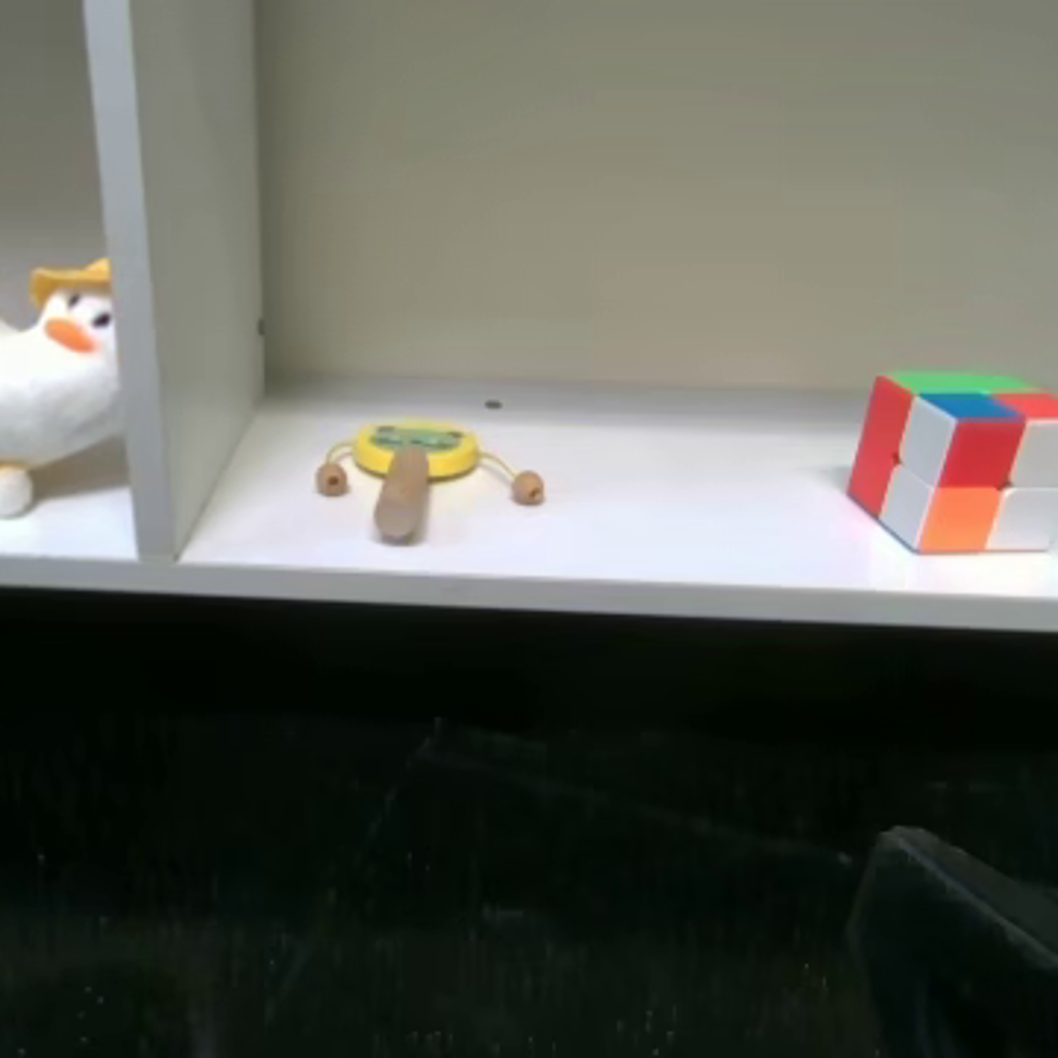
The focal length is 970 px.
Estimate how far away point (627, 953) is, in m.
0.292
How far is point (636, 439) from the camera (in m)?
0.422
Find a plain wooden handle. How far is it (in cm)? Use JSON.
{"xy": [409, 474], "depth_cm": 35.7}
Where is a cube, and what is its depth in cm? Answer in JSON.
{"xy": [971, 451], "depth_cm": 31.6}
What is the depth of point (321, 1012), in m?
0.272
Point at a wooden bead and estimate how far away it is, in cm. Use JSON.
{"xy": [527, 489], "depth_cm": 36.0}
